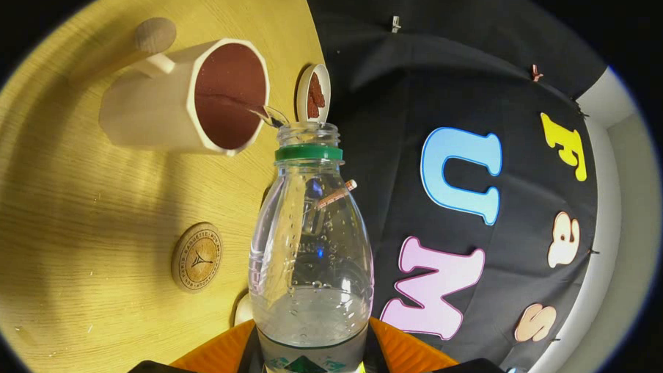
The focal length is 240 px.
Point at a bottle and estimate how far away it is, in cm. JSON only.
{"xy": [311, 285], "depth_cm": 9.7}
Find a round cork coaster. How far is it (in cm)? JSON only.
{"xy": [196, 253], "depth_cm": 25.6}
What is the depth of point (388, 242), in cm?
67.6
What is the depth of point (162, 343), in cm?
19.7
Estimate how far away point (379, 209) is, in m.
0.68
